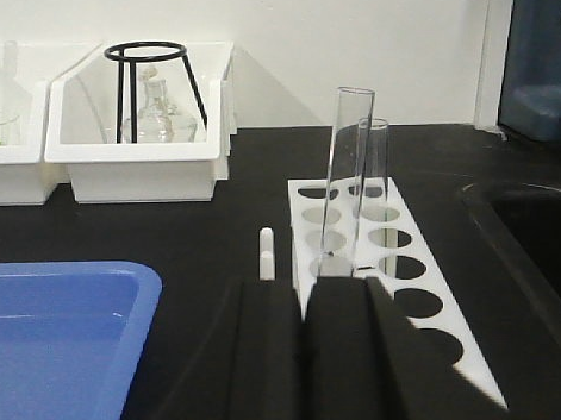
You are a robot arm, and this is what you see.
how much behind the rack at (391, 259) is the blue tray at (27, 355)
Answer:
9.3 centimetres
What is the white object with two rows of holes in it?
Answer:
A test tube rack
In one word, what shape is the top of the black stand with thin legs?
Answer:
Circular
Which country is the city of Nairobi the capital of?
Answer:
Nairobi is the capital of Kenya.
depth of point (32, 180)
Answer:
56.4 centimetres
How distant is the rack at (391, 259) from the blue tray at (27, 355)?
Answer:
24.4 centimetres
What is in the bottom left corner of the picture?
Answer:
It is a blue plastic tray.
